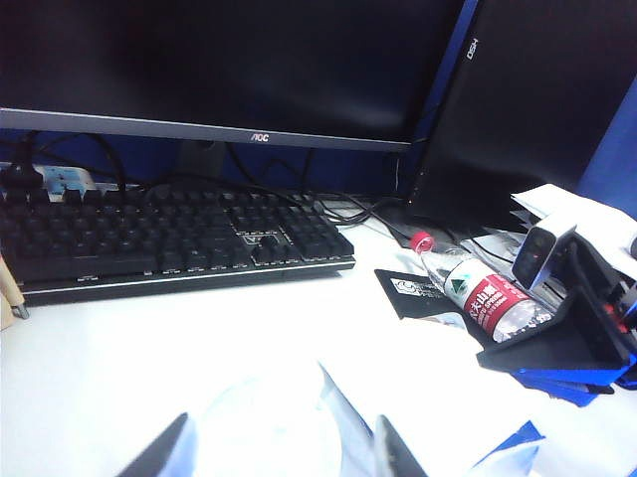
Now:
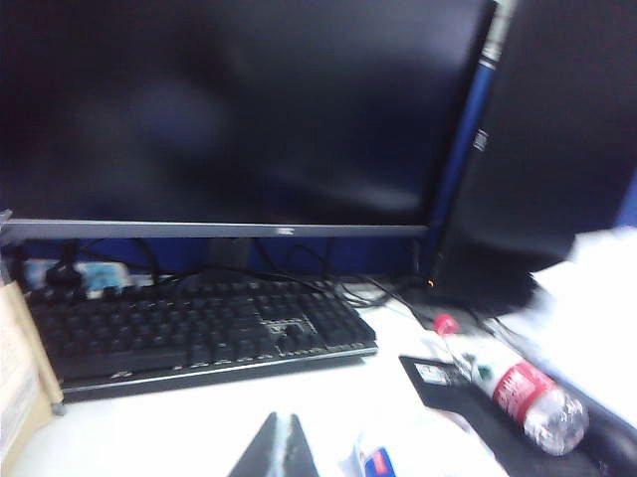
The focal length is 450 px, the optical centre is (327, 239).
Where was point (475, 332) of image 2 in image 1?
[452, 250]
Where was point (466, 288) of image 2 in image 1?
[445, 208]
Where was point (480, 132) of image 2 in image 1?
[473, 41]
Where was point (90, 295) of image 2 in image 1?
[50, 198]
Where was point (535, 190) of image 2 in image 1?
[524, 106]
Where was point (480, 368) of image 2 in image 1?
[454, 282]
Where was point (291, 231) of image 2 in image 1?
[266, 137]
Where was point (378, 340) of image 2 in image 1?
[355, 254]
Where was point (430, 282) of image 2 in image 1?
[409, 202]
